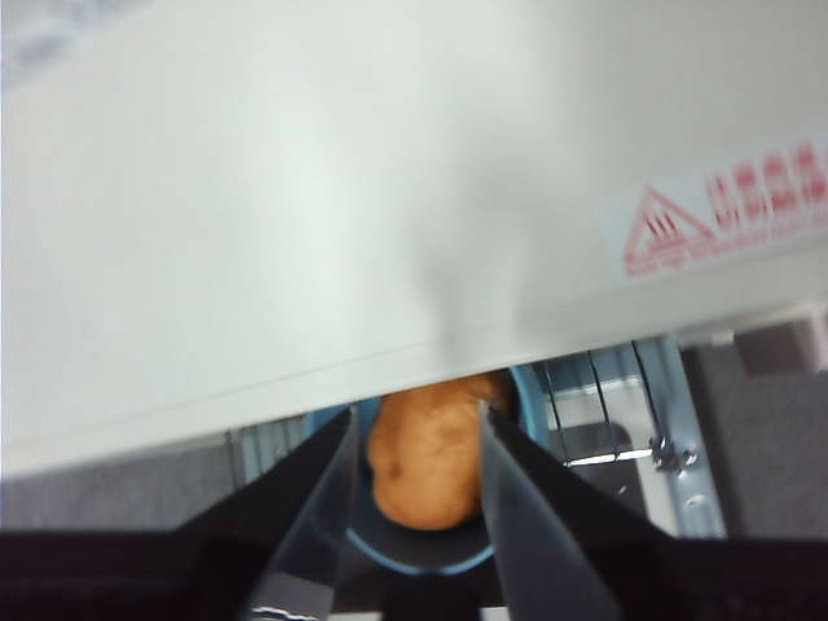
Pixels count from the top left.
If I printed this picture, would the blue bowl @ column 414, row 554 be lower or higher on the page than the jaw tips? The blue bowl @ column 414, row 554 is lower in the picture.
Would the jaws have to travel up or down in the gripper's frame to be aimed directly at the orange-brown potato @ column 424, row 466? It's down.
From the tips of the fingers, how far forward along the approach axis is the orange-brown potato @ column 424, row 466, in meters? 0.091 meters forward.
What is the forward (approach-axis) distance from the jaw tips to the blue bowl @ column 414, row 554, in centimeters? Still 8.0 centimeters.
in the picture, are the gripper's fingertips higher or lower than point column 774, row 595 The gripper's fingertips are higher in the picture.
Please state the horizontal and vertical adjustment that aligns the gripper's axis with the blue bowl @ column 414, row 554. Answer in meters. It's 0.004 meters left and 0.116 meters down in the gripper's frame.
